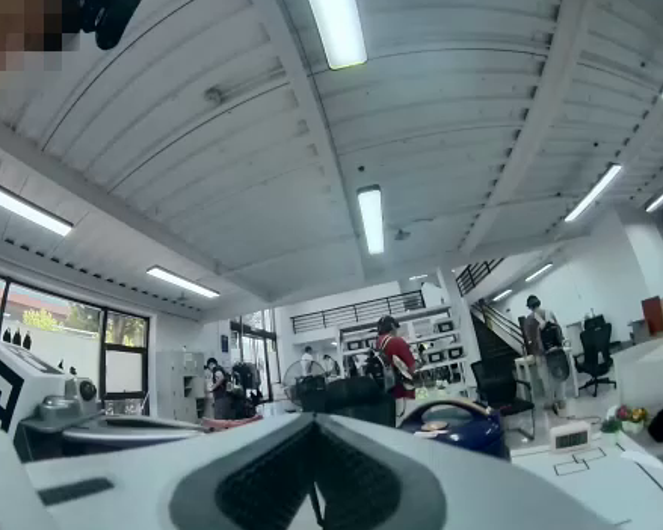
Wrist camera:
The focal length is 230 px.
Prompt: Camera-to-point 520,390 range?
Response: 2.05 meters

Prompt: Between point 166,322 and point 237,230, which is nearer the lens?
Response: point 237,230

Prompt: Do you think point 311,284 or point 378,236 is closer to the camera?
Response: point 378,236

Prompt: Checking: how far is point 520,390 from point 378,236?
Response: 2.53 meters

Prompt: Looking at this photo, is point 255,177 farther from the camera than point 440,311? Reply YES or NO.
Response: NO

Prompt: If I drew a straight line from point 237,230 to point 311,284, how long would it be?
Response: 2.07 meters

Prompt: Between point 440,311 and point 255,177, what's the distance?
Response: 3.36 meters

